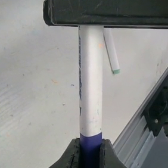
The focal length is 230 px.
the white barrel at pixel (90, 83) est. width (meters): 0.01
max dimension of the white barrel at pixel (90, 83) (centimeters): 6
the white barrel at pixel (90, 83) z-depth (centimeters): 12
